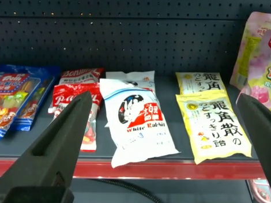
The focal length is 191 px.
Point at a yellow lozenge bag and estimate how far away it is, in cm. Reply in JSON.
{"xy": [213, 124], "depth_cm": 36.8}
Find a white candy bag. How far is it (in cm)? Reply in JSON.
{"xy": [138, 115], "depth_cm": 35.6}
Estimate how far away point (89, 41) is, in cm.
45.0
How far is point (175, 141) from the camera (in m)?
0.362
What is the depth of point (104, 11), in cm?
40.1
